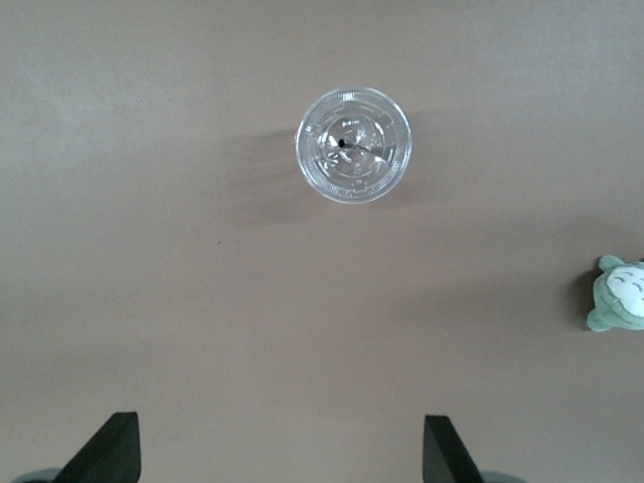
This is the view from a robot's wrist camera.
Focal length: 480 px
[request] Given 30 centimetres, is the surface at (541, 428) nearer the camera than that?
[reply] No.
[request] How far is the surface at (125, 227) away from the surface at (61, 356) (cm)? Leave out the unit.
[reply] 18.7
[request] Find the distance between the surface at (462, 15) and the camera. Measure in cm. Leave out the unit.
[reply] 52.9
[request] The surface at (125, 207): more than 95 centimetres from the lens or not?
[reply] No.
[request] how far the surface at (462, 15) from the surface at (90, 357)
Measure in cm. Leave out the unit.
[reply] 59.3
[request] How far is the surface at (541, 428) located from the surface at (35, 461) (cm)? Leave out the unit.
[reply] 66.9
